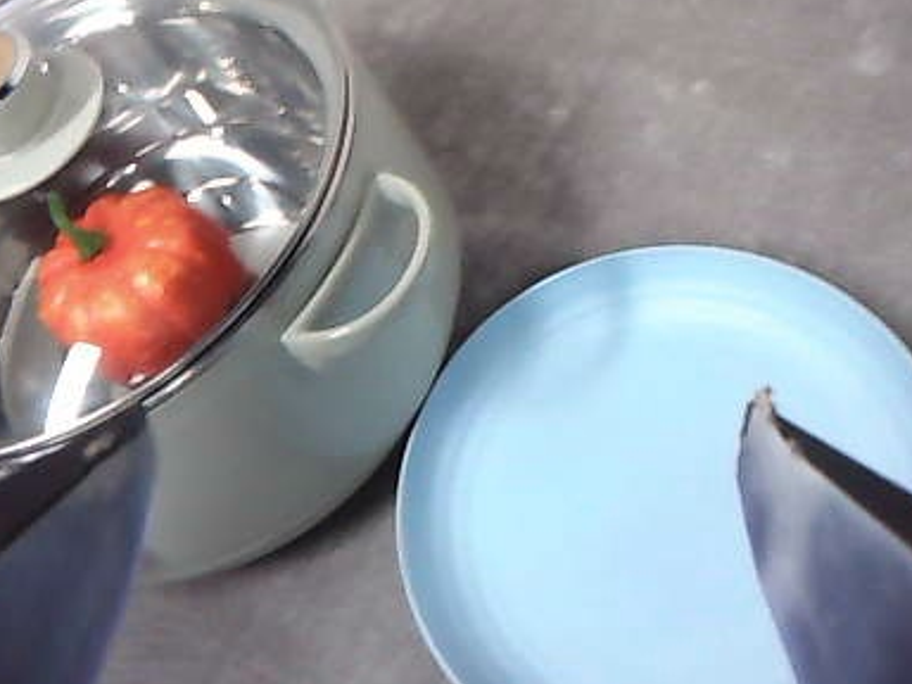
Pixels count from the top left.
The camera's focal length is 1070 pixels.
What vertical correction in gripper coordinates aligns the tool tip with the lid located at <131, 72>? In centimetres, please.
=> down 3.7 cm
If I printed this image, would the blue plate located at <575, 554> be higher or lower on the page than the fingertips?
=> lower
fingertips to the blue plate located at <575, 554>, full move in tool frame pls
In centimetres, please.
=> right 4.8 cm, then down 18.7 cm, then forward 21.2 cm
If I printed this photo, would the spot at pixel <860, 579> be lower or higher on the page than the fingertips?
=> lower
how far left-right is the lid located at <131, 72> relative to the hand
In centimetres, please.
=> left 14.0 cm
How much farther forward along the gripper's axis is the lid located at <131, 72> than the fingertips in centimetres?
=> about 35.5 cm
